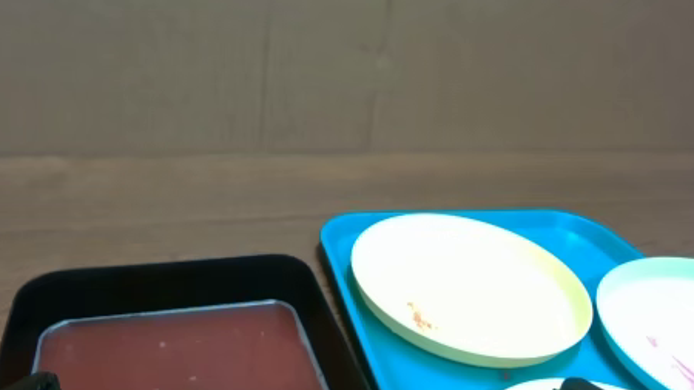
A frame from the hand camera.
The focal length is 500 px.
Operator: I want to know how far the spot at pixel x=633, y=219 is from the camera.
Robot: Approximately 60.2 centimetres.
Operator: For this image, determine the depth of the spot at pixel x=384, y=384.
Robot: Approximately 29.8 centimetres.
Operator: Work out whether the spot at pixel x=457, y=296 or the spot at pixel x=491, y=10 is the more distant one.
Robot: The spot at pixel x=491, y=10.
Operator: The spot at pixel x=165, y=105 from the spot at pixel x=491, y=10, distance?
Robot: Approximately 42.0 centimetres.
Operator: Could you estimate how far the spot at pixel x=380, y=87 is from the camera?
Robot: Approximately 65.2 centimetres.
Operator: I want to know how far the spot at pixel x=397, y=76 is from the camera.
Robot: Approximately 65.4 centimetres.
